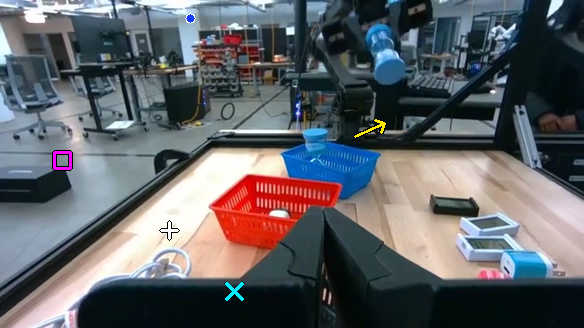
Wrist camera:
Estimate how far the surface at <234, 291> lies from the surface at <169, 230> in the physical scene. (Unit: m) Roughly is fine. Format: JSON {"value_m": 0.5}
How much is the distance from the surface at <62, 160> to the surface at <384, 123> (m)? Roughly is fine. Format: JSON {"value_m": 3.1}
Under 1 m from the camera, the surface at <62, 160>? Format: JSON {"value": false}
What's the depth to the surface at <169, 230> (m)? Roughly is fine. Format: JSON {"value_m": 0.4}
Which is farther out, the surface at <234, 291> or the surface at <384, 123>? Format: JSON {"value": "surface at <384, 123>"}
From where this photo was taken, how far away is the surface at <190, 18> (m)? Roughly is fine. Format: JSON {"value_m": 4.1}
